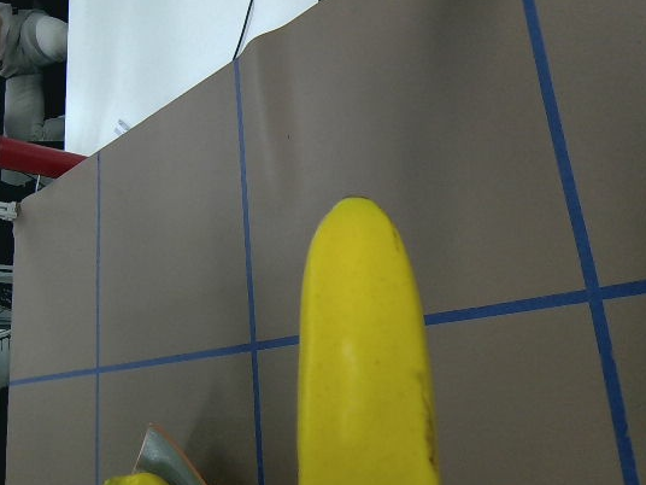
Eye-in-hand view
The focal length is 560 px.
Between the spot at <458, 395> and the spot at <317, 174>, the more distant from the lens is the spot at <317, 174>.
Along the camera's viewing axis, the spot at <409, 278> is seven inches out.
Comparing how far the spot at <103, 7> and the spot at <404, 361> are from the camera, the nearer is the spot at <404, 361>.
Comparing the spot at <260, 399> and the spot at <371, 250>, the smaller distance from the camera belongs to the spot at <371, 250>.
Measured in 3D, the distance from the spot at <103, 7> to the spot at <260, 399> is forty-five inches.
